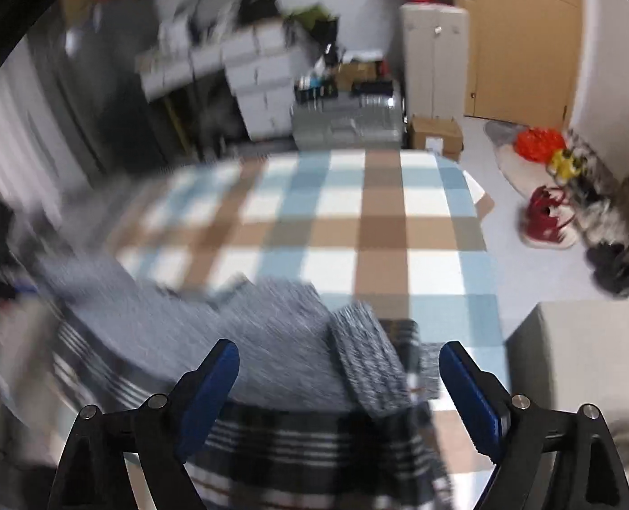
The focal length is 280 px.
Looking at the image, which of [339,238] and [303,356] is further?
[339,238]

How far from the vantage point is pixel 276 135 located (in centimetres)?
134.4

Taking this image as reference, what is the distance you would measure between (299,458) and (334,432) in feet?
0.120

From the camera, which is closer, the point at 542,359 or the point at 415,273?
the point at 542,359

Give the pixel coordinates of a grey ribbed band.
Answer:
(367, 368)

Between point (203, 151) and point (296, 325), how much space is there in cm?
168.6

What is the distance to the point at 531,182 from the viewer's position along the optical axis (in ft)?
3.054

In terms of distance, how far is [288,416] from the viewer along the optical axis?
20.2 centimetres

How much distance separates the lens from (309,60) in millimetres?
1203

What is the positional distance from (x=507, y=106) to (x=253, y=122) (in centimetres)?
149.8

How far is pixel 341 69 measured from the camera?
95.5cm

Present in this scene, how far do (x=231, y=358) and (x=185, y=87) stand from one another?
201.2cm

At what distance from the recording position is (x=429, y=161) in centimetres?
41.7

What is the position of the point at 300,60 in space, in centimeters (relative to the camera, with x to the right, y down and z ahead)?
(-9.2, -96.4, 113.1)

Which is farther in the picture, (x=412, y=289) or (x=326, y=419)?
(x=412, y=289)

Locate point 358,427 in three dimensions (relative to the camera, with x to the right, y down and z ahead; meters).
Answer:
(0.032, 0.135, 0.184)

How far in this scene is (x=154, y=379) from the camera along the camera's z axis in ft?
0.727

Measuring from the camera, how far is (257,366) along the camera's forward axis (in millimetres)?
225

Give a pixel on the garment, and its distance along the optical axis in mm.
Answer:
(287, 426), 197 mm
